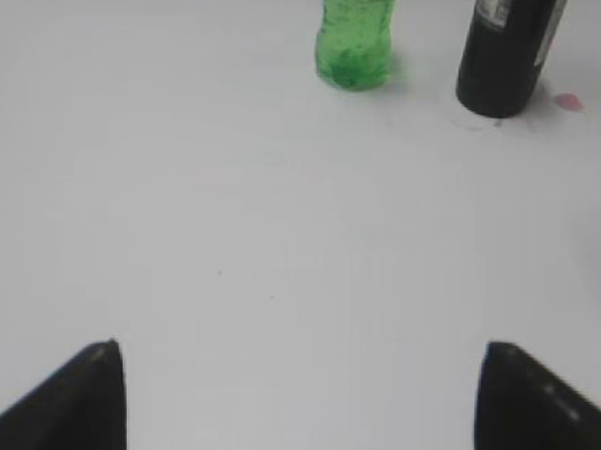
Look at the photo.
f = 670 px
Q1. distance camera the surface at column 360, row 386
[A] 37.4 cm
[B] 9.0 cm
[C] 18.4 cm
A1. [A]

Q2. Check if the surface at column 521, row 138 is closer to camera than the surface at column 306, row 315.
[A] Yes
[B] No
A2. [B]

Q3. What distance is there between the surface at column 377, row 417 and the surface at column 510, row 423?
[A] 26.7 cm
[B] 108.9 cm
[C] 53.9 cm
[D] 220.0 cm
A3. [A]

Q4. Let me know the depth of the surface at column 502, row 26.
[A] 71.6 cm
[B] 48.2 cm
[C] 32.4 cm
[D] 106.4 cm
A4. [B]

